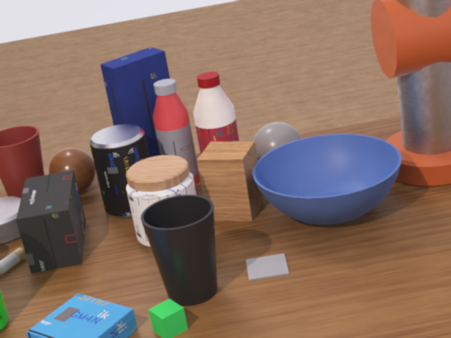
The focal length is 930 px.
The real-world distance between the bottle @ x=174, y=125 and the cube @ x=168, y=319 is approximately 369 millimetres.
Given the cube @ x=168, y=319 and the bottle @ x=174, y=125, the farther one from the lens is the bottle.
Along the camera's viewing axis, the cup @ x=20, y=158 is 1293 millimetres out.
